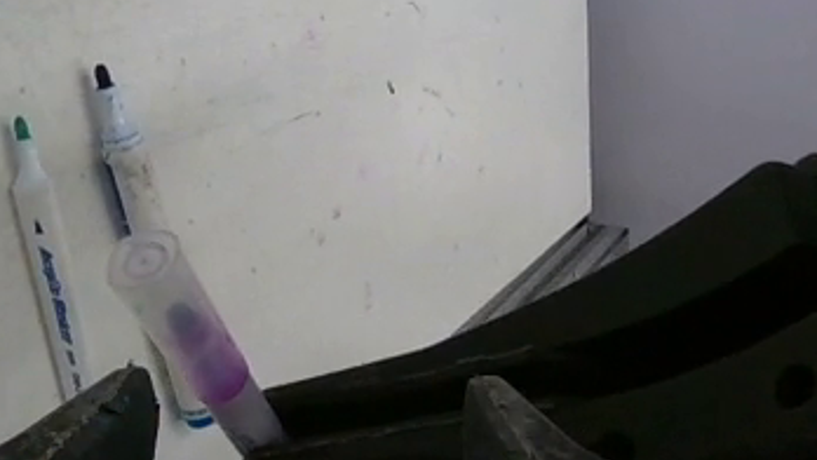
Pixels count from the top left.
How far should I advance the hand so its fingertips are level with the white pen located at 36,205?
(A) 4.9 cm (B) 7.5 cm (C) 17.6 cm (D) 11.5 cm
(D) 11.5 cm
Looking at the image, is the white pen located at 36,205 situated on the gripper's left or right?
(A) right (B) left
(B) left
